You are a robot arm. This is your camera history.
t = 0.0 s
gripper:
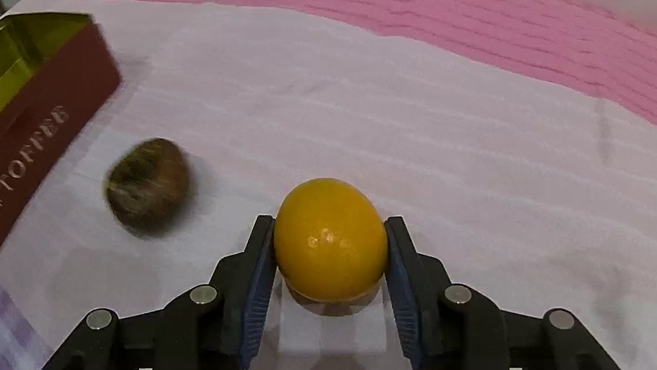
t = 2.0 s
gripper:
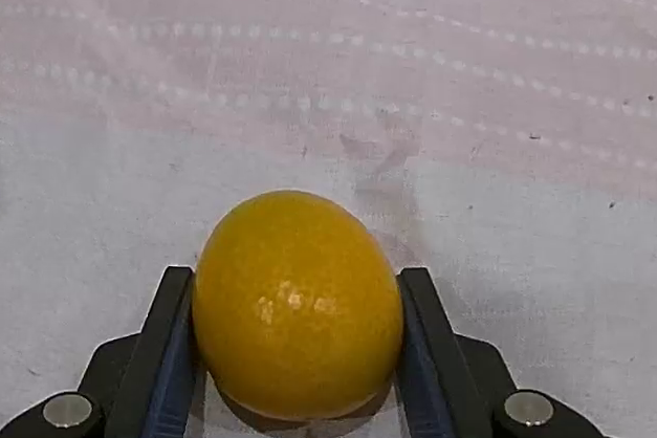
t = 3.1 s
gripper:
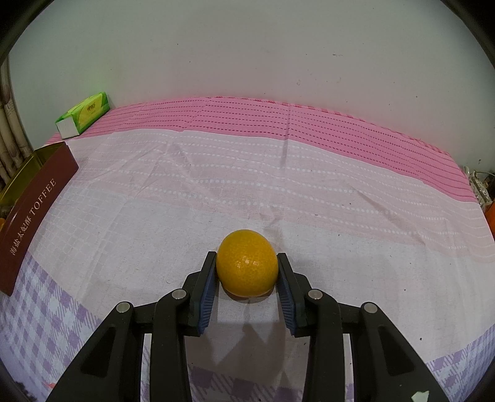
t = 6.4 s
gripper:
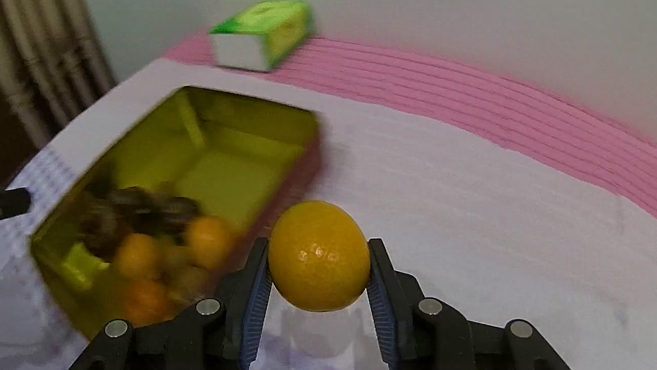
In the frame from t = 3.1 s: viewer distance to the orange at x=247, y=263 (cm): 9.5
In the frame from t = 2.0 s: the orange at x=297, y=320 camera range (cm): 9.5
